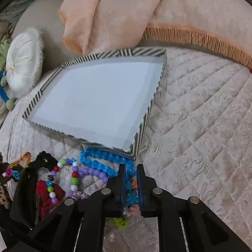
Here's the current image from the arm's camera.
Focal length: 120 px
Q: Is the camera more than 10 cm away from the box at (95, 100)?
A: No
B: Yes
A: B
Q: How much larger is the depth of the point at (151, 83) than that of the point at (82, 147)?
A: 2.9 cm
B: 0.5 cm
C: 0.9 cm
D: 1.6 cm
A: A
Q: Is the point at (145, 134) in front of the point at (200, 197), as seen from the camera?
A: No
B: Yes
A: A
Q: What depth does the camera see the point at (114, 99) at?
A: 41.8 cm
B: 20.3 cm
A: B
